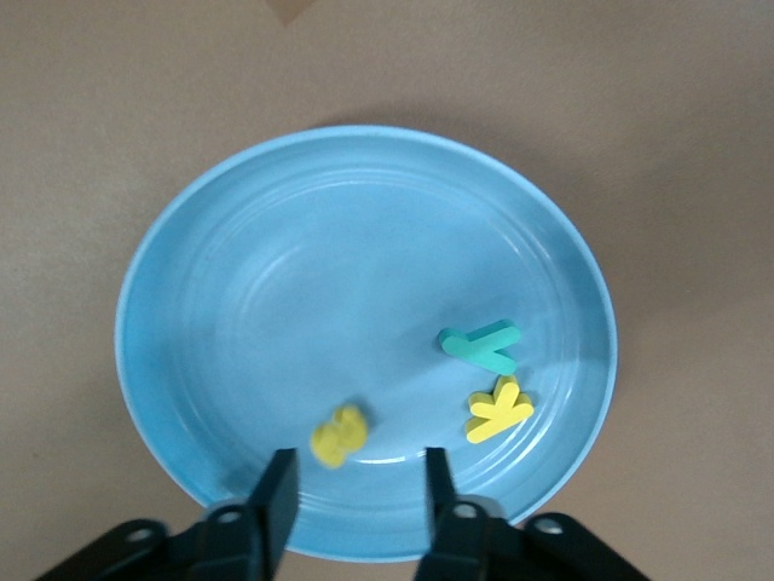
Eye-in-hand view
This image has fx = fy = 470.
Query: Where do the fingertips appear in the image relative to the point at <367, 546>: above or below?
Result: The fingertips appear above the point at <367, 546> in the image.
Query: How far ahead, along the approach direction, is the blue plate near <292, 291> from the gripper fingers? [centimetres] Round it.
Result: Roughly 4 cm ahead of the tips.
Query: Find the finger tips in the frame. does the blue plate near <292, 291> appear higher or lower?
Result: In the frame, the blue plate near <292, 291> appears higher than the finger tips.
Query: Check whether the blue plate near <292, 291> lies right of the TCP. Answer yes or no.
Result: no
